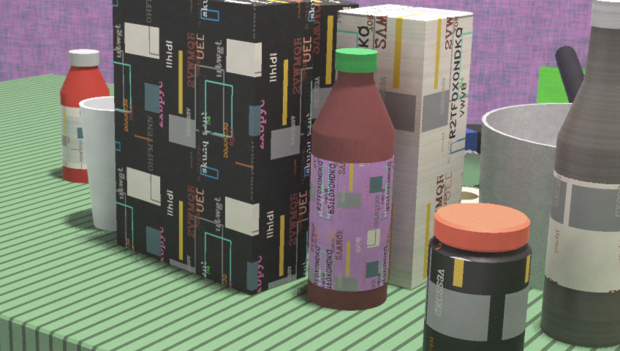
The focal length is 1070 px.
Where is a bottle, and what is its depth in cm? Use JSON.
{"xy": [351, 189], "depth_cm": 75.6}
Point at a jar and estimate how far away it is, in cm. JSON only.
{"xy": [477, 279], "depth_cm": 64.5}
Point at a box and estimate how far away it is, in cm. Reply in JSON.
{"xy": [215, 136], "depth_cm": 80.0}
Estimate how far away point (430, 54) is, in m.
0.784
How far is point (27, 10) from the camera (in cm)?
354.9
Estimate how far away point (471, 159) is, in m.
1.112
